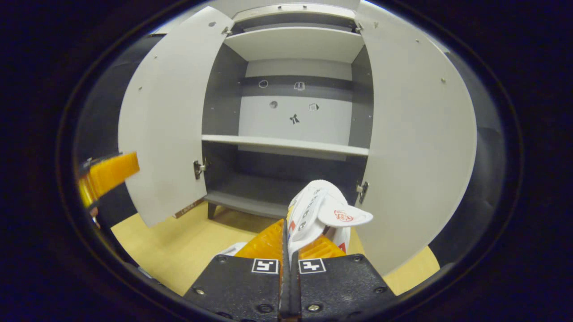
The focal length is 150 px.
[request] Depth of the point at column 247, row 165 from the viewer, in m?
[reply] 0.647
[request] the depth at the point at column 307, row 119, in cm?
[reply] 56.7
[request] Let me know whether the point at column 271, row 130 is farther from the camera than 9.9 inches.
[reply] Yes.
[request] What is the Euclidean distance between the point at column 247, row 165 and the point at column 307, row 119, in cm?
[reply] 35.5
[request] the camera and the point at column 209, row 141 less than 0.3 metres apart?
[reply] No.
